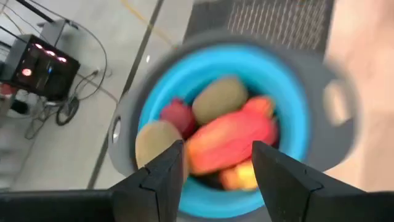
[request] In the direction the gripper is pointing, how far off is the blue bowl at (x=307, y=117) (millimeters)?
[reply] The blue bowl at (x=307, y=117) is 58 mm ahead.
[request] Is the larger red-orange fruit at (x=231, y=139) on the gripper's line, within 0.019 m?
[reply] no
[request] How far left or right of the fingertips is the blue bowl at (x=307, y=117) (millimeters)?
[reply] About 81 mm to the right.
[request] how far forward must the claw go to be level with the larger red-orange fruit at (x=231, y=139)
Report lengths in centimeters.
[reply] That'd be 8.0 cm.
